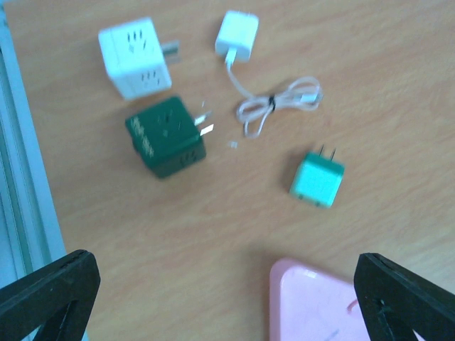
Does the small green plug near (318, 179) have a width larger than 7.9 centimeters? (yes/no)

No

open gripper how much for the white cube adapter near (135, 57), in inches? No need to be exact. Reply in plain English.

A grasp on the white cube adapter near (135, 57) requires a jaw opening of about 2 inches.

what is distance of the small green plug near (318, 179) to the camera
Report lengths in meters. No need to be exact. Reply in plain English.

From the viewpoint of this photo, the small green plug near (318, 179) is 0.27 meters away.

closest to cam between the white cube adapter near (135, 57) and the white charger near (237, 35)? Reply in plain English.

Between the white cube adapter near (135, 57) and the white charger near (237, 35), the lens is nearest to the white cube adapter.

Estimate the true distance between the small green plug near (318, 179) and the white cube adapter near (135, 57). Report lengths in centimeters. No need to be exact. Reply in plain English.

The distance from the small green plug near (318, 179) to the white cube adapter near (135, 57) is 21 centimeters.

